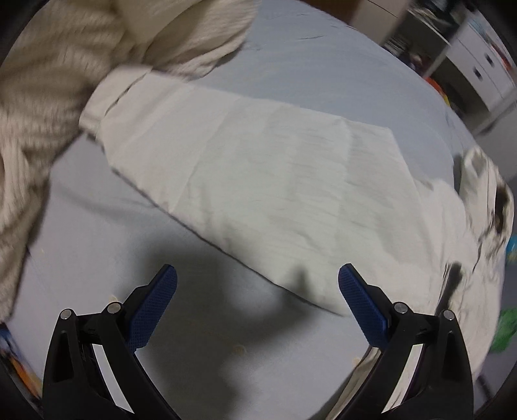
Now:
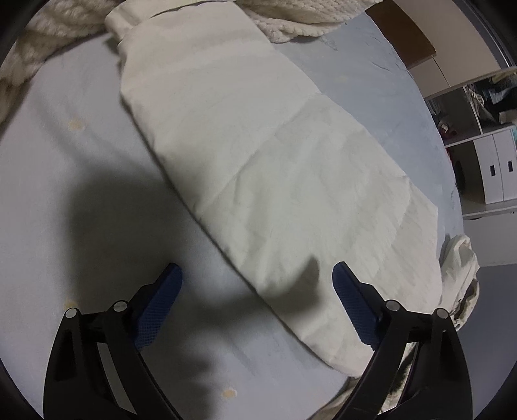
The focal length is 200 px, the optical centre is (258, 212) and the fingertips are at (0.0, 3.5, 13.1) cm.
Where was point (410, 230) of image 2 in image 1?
[362, 160]
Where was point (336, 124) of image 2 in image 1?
[253, 116]
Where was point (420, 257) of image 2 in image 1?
[387, 178]
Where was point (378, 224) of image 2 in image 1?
[319, 169]
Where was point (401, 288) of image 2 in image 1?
[377, 214]
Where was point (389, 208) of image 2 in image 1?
[326, 152]
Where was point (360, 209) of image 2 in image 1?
[293, 165]
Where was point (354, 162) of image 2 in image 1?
[278, 134]
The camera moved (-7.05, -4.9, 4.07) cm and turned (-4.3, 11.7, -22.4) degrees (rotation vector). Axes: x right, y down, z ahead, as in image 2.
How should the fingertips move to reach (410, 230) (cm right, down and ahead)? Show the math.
Match in image 1: (362, 160)
Lens distortion: too large to triangulate
Estimated depth ≈ 16.1 cm
Right of the camera ≈ 15.7 cm
Down from the camera ≈ 1.9 cm
Offset = (right, down, depth) - fingertips = (15.7, 1.9, 16.1) - (0.0, 3.5, 13.1) = (15.7, -1.6, 3.0) cm
Would closing now pinch that exact spot? no
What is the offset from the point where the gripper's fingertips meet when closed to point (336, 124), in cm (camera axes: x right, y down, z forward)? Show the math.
Match in image 1: (253, 116)
Lens distortion: noticeable, but triangulation still works here
With the camera's turn undone = (253, 116) rotated by (4.3, -11.7, 22.4) degrees = (254, 94)
Parallax in x = 254 - 336 = -82 px
Pixels from centre = 254 - 258 = -4 px
Depth = (focal length * move right - pixels from centre * move ahead) / parallax = (200 * (-7.05) - (-4) * 4.07) / (-82) = (-1410 - (-16.28)) / (-82) = -1393.72 / (-82) = 17.0 cm
Right of the camera ≈ 7.5 cm
Down from the camera ≈ -8.5 cm
Offset = (right, down, depth) - fingertips = (7.5, -8.5, 17.0) - (0.0, 3.5, 13.1) = (7.5, -12.0, 3.9) cm
Would closing now pinch that exact spot? no
